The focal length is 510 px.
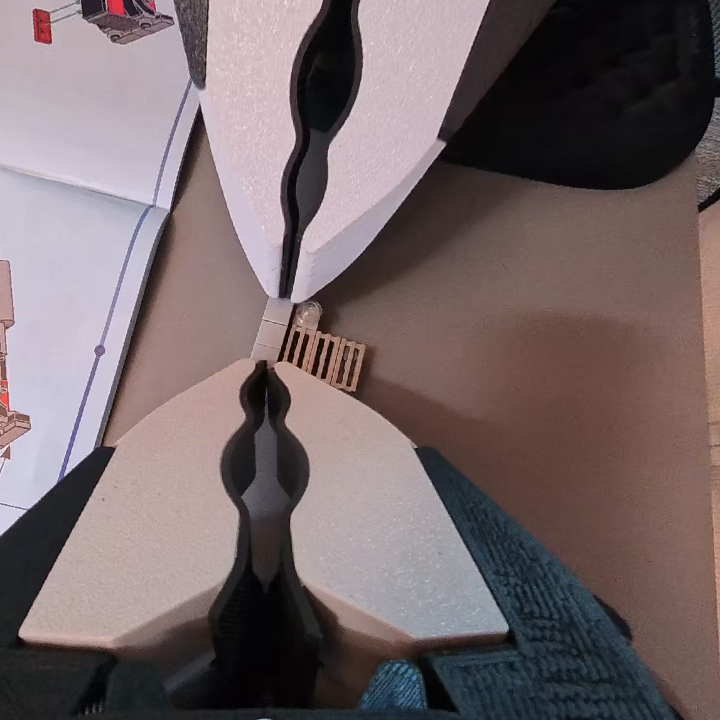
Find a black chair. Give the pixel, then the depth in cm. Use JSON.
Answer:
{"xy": [579, 62], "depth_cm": 20.9}

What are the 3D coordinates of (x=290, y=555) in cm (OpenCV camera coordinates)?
(-1.1, 2.9, 7.1)

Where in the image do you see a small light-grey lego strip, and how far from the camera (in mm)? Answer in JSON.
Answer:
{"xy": [272, 331], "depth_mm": 154}

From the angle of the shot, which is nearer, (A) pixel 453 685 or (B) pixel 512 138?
(A) pixel 453 685

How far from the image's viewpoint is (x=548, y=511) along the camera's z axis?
6.68 inches

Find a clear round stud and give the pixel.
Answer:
(309, 312)

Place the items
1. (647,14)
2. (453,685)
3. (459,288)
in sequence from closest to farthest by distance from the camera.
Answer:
(453,685)
(459,288)
(647,14)

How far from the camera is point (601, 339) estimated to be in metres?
0.197

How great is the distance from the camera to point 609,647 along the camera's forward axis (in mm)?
66

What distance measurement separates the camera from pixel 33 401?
13.6 centimetres

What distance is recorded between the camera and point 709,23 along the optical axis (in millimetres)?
233

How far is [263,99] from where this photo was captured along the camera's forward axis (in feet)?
0.407

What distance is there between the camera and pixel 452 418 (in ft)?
0.563

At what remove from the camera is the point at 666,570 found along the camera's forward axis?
17.4cm

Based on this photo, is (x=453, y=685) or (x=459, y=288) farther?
(x=459, y=288)

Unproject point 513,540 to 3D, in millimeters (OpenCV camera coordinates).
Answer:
(22, 28, 80)

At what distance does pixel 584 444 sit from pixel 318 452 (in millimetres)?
119

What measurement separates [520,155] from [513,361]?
0.076m

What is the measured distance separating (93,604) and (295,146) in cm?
11.0

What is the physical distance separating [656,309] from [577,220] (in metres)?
0.043
